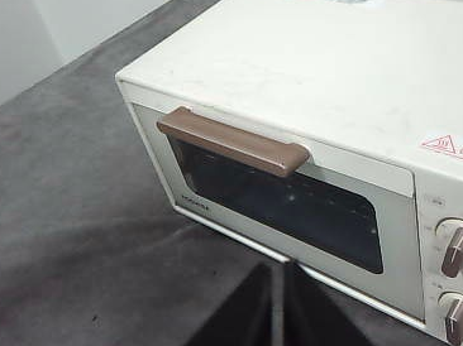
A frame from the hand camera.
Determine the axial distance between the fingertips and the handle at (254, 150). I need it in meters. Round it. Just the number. 0.27
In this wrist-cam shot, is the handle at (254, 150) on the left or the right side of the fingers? left
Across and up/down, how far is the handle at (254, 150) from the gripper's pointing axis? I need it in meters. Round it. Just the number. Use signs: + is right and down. [-0.01, 0.08]
